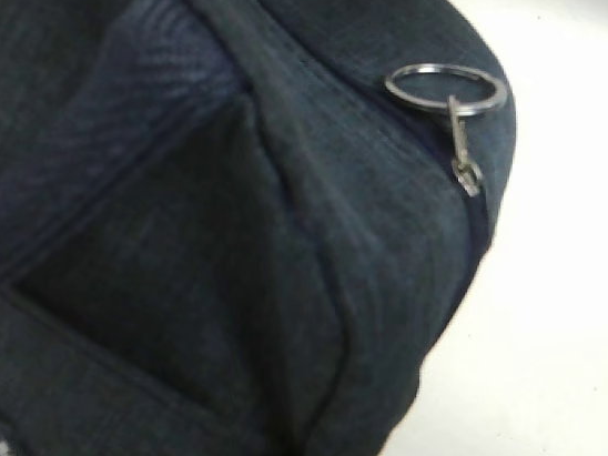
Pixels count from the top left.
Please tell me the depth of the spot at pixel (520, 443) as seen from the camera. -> 294 millimeters, roughly.
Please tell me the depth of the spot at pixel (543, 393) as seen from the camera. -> 297 millimeters, roughly.
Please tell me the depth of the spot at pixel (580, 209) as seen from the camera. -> 307 millimeters, roughly.
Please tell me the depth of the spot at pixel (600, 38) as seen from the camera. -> 314 millimeters, roughly.
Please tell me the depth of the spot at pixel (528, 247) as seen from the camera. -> 303 millimeters, roughly.
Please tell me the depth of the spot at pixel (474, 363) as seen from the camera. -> 296 millimeters, roughly.
